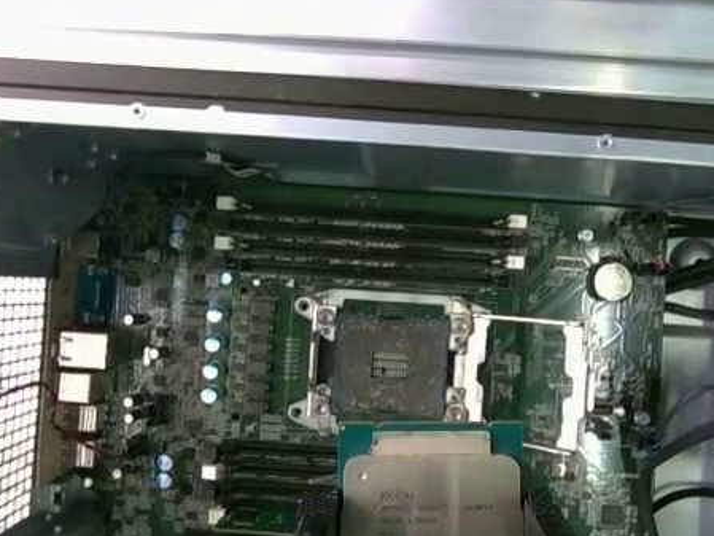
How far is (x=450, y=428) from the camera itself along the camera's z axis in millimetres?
162

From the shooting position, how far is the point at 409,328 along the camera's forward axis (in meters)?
0.329

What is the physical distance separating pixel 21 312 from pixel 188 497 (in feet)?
0.416

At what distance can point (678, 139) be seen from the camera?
0.594 feet

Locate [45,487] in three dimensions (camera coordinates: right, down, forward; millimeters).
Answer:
(-150, 106, 309)

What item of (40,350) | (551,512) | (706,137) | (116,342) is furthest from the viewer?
(116,342)

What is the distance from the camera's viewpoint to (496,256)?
325mm

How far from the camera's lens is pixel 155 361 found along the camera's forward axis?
1.099 ft

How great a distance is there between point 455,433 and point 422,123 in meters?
0.088

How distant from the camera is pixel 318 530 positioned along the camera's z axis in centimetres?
13.4

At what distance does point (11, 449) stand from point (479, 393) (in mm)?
216

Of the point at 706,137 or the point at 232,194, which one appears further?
the point at 232,194

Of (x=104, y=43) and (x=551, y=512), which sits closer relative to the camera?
(x=551, y=512)

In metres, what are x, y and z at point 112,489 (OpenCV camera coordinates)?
(-0.128, 0.116, 0.336)

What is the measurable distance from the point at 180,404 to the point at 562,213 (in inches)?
8.84

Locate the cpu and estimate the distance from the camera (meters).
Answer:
(430,533), 0.149 meters

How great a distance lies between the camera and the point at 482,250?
32.8cm

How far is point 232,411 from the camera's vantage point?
0.335 meters
